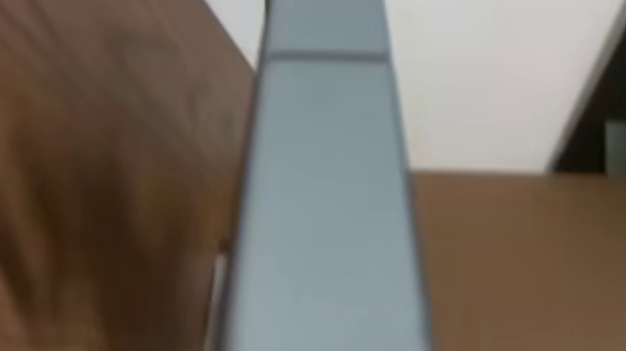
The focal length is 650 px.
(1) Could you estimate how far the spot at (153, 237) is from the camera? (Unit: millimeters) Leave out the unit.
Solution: 511
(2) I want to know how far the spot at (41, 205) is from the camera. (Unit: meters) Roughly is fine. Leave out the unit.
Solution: 0.37
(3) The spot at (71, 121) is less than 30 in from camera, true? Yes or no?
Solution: Yes
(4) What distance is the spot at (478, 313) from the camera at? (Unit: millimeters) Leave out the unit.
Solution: 993
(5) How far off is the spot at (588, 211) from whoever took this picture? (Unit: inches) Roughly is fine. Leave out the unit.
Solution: 39
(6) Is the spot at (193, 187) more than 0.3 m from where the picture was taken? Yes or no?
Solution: Yes
